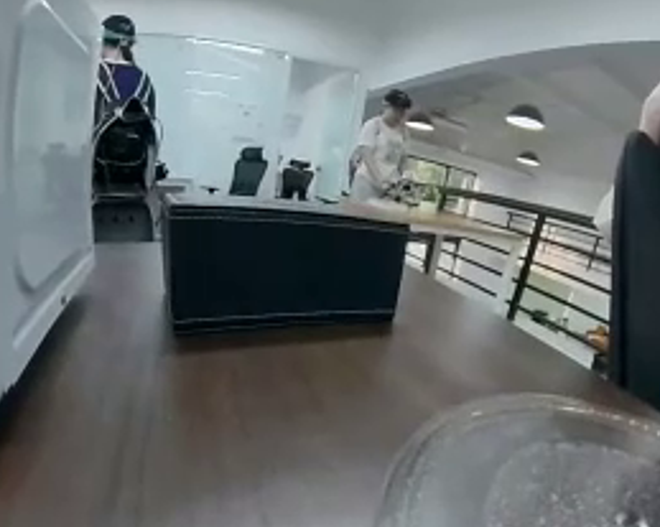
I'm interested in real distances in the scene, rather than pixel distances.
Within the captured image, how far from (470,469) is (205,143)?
4.960 meters

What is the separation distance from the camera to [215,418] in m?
0.195

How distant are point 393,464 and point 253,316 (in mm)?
185

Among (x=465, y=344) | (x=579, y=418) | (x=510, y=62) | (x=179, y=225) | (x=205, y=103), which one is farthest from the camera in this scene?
(x=205, y=103)

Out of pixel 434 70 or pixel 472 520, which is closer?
pixel 472 520

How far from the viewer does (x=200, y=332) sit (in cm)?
30.2

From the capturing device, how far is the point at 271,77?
4.848 m

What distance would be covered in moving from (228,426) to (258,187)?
15.533ft

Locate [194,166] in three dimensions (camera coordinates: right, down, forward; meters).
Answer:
(-1.535, -1.130, 4.580)

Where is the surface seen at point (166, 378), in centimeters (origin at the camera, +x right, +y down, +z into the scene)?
(-10.4, 6.6, 23.3)

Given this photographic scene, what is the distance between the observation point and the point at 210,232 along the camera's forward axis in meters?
0.290

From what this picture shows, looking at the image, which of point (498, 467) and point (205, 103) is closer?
point (498, 467)

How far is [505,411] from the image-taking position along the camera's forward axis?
7.75 inches

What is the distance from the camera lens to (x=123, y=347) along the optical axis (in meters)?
0.268

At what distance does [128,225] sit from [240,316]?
1785 millimetres

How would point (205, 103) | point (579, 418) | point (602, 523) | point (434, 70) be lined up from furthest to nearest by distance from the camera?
point (205, 103) > point (434, 70) > point (579, 418) > point (602, 523)

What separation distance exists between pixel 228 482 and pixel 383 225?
254 mm

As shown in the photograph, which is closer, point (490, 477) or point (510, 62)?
point (490, 477)

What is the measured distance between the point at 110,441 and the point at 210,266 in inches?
5.95

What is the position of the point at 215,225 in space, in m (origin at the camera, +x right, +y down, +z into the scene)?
(-0.082, -0.029, 0.290)

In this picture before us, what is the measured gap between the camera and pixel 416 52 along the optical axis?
4311mm

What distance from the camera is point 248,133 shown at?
190.08 inches

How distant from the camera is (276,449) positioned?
17.5 cm
